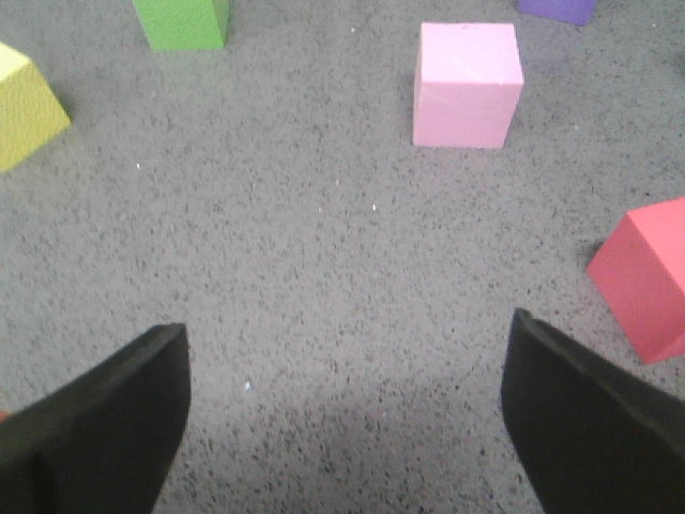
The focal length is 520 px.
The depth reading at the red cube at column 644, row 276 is 264 mm.
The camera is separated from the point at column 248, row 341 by 296 mm.
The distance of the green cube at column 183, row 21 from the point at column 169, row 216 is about 174 mm.
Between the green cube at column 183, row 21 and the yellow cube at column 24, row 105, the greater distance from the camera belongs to the green cube.
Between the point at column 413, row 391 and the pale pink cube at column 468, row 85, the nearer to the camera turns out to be the point at column 413, row 391.
